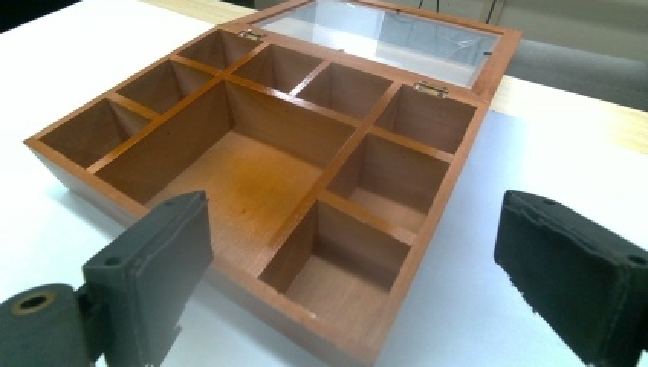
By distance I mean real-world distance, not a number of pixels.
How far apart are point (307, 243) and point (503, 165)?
0.572ft

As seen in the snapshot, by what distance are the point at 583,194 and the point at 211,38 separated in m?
0.342

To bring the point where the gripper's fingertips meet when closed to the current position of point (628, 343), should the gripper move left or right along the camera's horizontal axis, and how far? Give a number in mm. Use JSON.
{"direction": "right", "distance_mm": 50}

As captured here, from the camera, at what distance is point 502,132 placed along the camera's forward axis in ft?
0.956

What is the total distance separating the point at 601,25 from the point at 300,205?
4.867 ft

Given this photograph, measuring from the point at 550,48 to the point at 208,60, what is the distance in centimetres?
184.8

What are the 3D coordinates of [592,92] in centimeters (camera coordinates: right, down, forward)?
(121.6, -41.0, 149.1)

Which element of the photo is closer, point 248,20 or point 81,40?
point 248,20

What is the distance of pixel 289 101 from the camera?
0.790 ft

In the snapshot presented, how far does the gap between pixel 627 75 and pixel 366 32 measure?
70.16 inches

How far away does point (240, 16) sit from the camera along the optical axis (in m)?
0.488

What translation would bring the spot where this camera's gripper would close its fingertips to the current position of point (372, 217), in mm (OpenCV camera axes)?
(17, 12, 64)

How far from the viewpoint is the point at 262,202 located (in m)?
0.245

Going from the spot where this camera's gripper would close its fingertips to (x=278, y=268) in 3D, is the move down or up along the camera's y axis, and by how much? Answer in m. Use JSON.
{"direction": "down", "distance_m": 0.039}

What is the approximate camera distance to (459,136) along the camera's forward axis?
0.257m

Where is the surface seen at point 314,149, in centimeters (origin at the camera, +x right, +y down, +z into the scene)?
(-0.7, -2.6, 26.0)

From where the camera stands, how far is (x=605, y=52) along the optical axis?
119.2 cm

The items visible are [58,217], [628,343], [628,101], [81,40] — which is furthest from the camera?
[628,101]

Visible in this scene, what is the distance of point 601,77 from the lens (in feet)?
4.999

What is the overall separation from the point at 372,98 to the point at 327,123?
6.6 centimetres

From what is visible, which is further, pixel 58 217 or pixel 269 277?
pixel 58 217

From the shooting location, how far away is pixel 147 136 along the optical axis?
8.85 inches

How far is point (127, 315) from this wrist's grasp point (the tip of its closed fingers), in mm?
71

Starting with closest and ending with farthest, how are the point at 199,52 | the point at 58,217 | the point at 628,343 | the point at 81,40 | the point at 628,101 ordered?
the point at 628,343 < the point at 58,217 < the point at 199,52 < the point at 81,40 < the point at 628,101

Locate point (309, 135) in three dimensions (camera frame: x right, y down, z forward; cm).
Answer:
(-1.1, -3.6, 25.2)

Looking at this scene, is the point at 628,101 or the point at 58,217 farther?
the point at 628,101

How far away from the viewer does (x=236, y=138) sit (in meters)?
0.290
